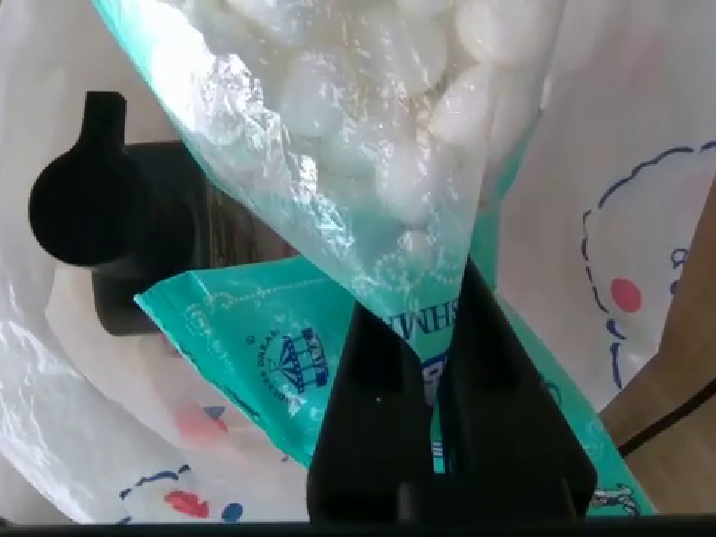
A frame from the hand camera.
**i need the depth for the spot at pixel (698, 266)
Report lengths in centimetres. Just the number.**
28.6

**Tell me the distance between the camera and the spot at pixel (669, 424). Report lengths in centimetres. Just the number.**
26.8

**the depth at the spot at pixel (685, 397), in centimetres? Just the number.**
27.3

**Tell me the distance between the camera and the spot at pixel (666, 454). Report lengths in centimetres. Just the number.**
26.8

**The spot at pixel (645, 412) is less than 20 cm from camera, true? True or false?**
False.

